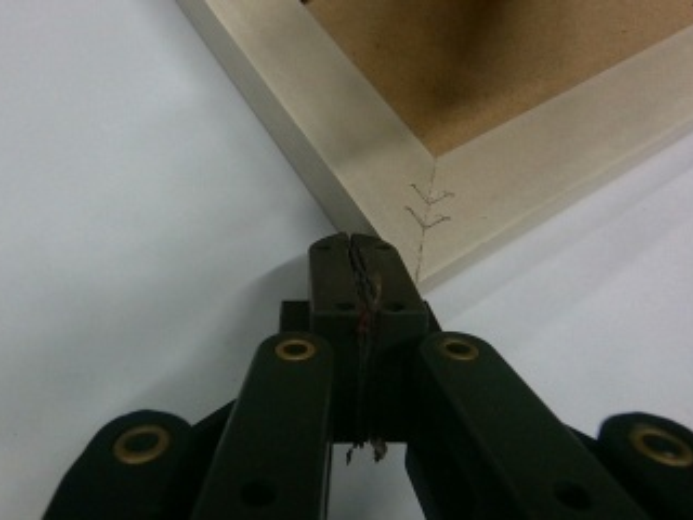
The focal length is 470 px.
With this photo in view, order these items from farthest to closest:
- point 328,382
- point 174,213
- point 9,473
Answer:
point 174,213 > point 9,473 > point 328,382

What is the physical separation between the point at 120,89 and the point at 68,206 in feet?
0.144

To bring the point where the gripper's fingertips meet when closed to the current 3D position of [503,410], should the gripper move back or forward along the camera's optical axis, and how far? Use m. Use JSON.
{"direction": "back", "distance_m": 0.053}

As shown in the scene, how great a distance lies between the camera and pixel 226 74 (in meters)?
0.151

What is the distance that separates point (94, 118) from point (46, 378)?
3.12 inches

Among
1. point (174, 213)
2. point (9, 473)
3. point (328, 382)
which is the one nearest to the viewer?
point (328, 382)

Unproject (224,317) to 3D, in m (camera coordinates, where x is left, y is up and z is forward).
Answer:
(0.031, -0.015, 0.118)

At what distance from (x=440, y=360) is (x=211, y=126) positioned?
0.345 feet

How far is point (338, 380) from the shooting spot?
0.259 feet

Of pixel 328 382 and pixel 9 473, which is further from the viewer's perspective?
pixel 9 473

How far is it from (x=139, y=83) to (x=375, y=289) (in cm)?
11.3

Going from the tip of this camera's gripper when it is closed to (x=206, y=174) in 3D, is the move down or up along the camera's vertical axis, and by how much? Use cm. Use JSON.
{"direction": "up", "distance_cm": 3.3}

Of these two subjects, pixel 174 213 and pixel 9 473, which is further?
pixel 174 213

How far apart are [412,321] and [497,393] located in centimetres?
1.8

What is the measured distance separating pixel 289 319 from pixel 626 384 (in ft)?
0.285

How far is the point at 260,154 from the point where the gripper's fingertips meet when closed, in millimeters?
48

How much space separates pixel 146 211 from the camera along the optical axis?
0.419 ft

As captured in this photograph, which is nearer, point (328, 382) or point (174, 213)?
point (328, 382)

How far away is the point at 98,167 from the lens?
0.433 ft

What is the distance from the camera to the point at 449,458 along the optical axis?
6.6cm

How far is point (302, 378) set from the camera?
2.60 inches

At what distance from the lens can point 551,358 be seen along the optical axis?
120 millimetres

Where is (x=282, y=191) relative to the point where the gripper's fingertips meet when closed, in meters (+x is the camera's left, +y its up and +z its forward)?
(0.017, 0.026, 0.012)

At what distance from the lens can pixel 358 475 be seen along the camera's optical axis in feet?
0.312

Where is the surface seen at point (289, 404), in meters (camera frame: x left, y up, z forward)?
(0.008, -0.019, 0.061)

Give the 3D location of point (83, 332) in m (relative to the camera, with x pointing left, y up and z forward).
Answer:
(0.066, -0.018, 0.112)

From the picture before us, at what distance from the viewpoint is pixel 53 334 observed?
0.364 ft
